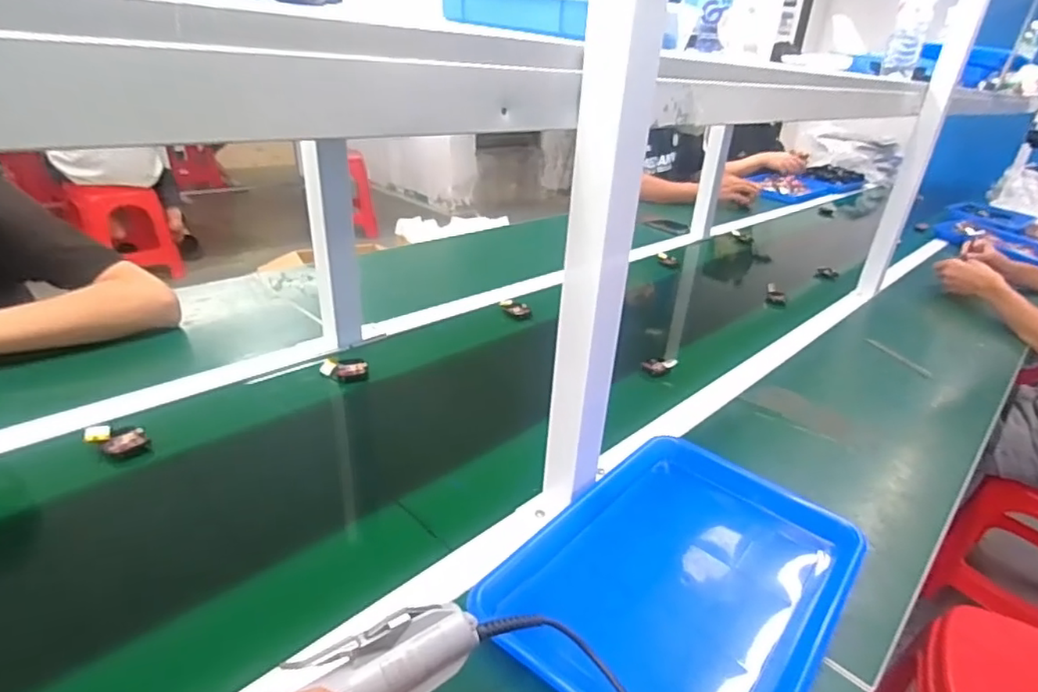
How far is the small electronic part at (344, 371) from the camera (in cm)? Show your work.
Edge pixels: (319, 370), (369, 371)
True span: about 6.6 cm
Span in the image = sqrt((369 - 319)^2 + (371 - 370)^2) = 50 px
Focal length: about 590 px
Distance = focal length * true span / span in the image = 590 * 6.6 / 50 = 77.9 cm
